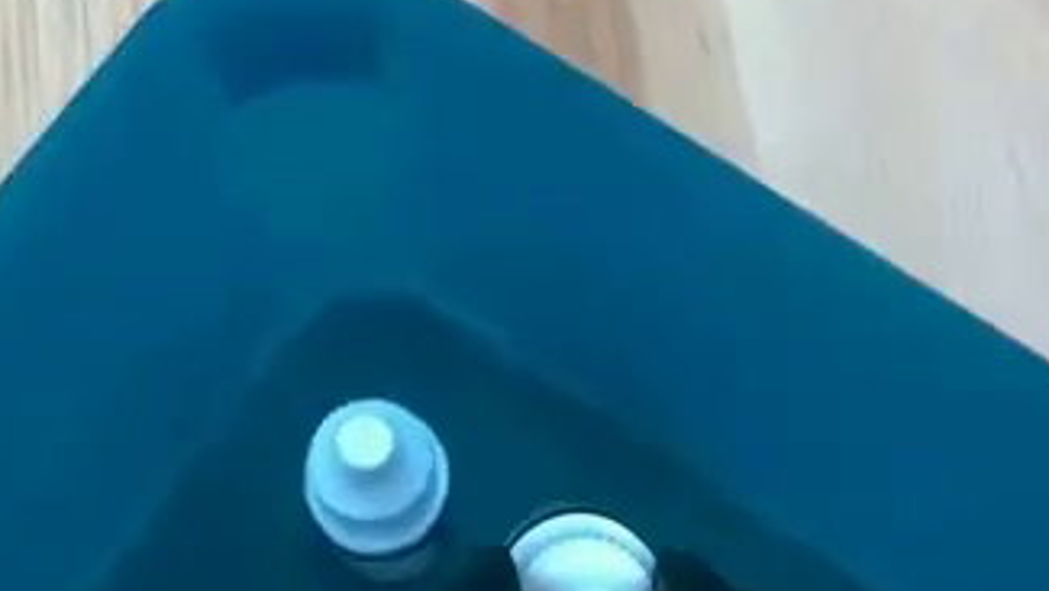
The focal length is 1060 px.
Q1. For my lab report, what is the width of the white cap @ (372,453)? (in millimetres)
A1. ~17 mm

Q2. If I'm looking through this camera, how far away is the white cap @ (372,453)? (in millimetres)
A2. ~113 mm

